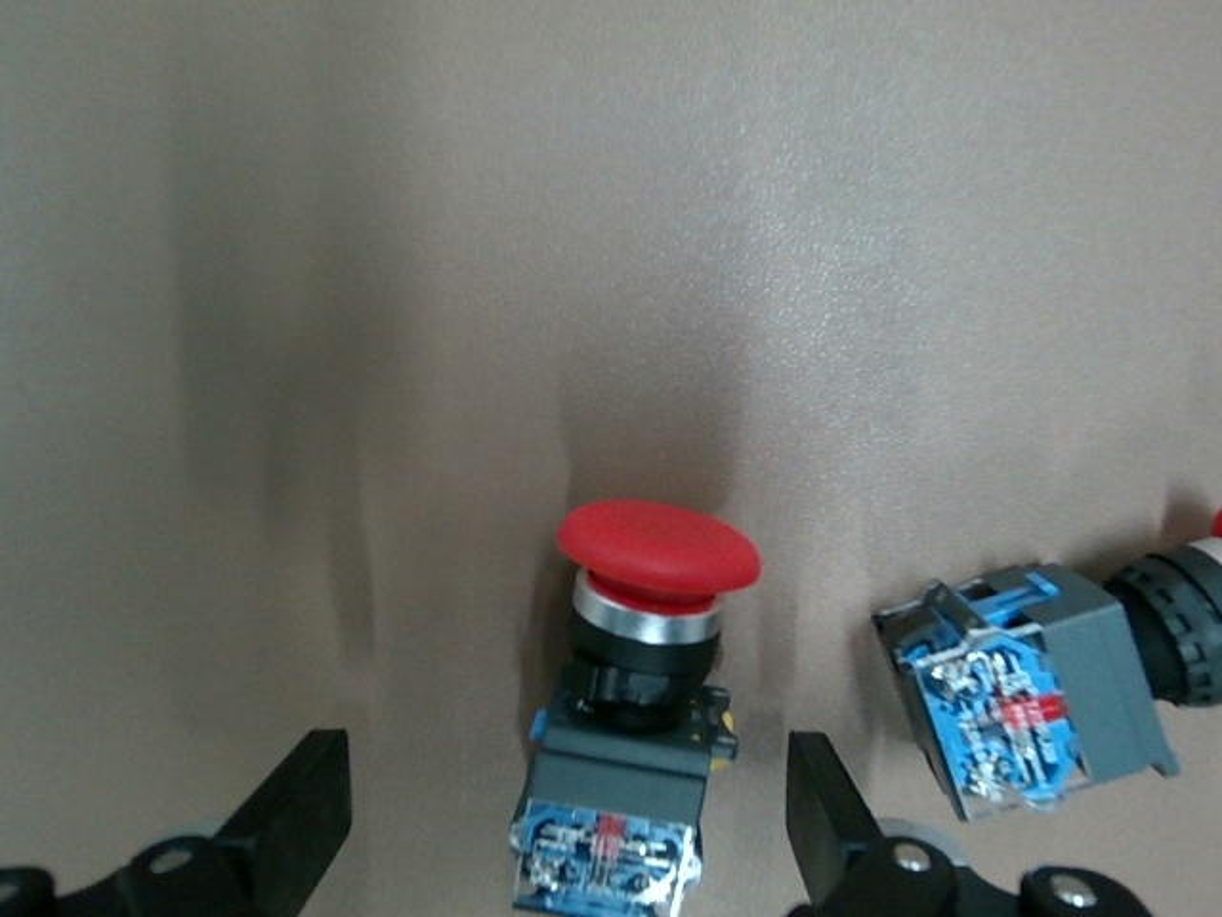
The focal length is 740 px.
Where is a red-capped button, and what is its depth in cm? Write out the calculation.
Pixel: (663, 558)
Edges: (557, 537), (756, 577)
Size in the image = √((756 - 557)² + (577 - 537)²) = 203 px
Physical size ≈ 3.6 cm
Distance from the camera = focal length × physical size / size in the image = 740 × 3.6 / 203 = 13.1 cm
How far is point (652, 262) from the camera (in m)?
0.151
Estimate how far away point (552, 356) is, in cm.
15.4
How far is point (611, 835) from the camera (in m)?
0.137
